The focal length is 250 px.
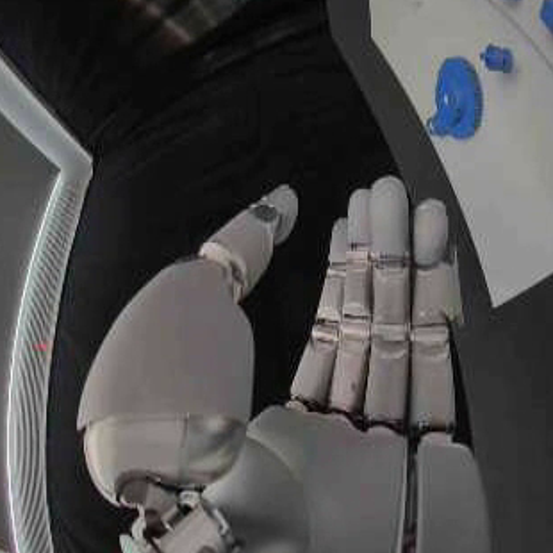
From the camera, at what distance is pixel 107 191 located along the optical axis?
3.986 ft

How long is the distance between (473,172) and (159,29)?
143.8 centimetres

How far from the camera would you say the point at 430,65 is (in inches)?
6.93

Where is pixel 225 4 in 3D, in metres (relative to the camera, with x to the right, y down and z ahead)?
(-0.257, -1.093, 0.909)

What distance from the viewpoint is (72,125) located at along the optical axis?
1.15m

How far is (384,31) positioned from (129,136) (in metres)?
1.63

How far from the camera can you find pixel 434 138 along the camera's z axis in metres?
0.22

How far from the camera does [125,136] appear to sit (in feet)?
4.43

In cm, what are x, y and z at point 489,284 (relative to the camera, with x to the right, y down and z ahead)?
(19.7, 0.7, 17.4)

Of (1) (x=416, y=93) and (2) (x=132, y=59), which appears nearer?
(1) (x=416, y=93)

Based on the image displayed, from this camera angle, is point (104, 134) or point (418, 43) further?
point (104, 134)

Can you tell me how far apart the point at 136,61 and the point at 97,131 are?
0.52m

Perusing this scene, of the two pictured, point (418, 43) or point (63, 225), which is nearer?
point (418, 43)

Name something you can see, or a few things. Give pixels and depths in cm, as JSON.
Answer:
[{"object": "gear", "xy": [457, 91], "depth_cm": 13.5}]

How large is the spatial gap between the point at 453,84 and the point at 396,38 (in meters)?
0.14

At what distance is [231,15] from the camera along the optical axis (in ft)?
3.17

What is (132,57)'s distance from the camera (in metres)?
0.99

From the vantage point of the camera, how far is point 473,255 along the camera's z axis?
0.21m
